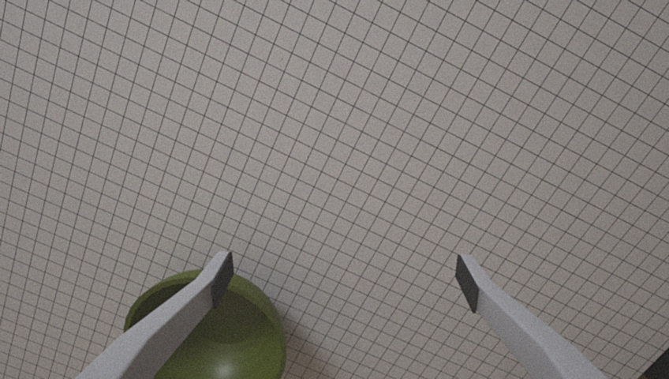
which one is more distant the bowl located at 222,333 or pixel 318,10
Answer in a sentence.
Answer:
My answer is the bowl located at 222,333.
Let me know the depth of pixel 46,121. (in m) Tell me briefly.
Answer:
Close to 0.222 m.
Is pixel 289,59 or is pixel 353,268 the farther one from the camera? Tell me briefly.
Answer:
pixel 353,268
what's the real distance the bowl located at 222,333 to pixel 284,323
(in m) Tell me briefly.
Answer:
Just about 0.042 m.
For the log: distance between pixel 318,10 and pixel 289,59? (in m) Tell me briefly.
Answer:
Somewhere around 0.028 m.
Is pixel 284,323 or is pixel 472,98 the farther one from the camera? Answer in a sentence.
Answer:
The farther one is pixel 284,323.
